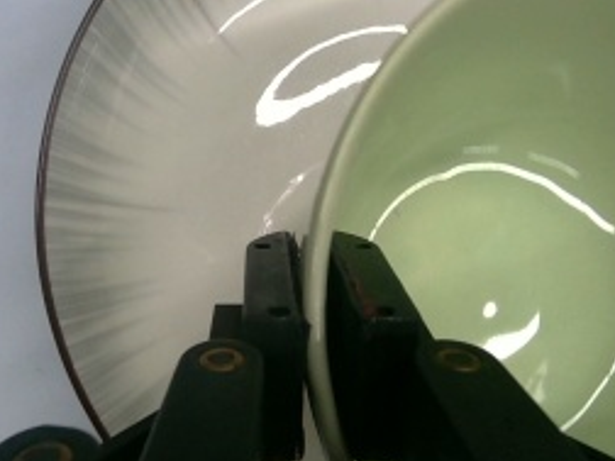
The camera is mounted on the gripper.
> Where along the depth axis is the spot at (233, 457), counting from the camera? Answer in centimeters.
5.3 centimeters
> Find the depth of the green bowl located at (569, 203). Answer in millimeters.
160 millimeters
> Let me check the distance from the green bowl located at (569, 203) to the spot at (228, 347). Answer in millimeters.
125 millimeters
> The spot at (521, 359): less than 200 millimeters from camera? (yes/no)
Yes
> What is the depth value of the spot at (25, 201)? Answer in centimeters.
13.2 centimeters
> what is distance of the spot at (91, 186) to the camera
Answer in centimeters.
11.5 centimeters
